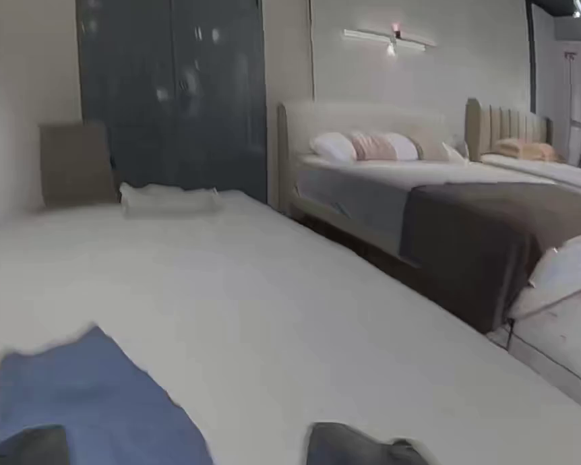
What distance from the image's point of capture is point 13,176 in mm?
2259

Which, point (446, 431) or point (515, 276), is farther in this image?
point (515, 276)

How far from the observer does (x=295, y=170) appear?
301.9 centimetres

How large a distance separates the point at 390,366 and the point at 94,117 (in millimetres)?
2726

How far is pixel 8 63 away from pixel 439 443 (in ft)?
10.080

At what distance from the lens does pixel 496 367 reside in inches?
17.77

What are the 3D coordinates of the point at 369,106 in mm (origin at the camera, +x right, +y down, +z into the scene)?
(734, -1107, 3296)

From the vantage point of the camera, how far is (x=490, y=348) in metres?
0.496

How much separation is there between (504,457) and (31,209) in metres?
2.996

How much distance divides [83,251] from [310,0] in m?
3.044

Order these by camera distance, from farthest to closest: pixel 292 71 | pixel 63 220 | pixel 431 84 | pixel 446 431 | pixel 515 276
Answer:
pixel 431 84
pixel 292 71
pixel 515 276
pixel 63 220
pixel 446 431

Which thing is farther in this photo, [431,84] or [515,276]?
[431,84]

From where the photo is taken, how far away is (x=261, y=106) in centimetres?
302.4

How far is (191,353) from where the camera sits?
0.446 meters

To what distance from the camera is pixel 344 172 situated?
2.404m

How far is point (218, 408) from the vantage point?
0.358 m

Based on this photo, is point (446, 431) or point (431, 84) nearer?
point (446, 431)

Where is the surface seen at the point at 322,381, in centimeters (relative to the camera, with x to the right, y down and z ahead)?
(4.2, 16.7, 41.6)

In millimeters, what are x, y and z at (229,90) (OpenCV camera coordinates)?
(-440, -1121, 2875)

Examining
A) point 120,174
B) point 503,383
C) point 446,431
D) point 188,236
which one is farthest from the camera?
point 120,174

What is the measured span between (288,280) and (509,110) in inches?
188.59

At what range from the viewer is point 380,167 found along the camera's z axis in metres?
2.477

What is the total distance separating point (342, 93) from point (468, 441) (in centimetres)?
330.3
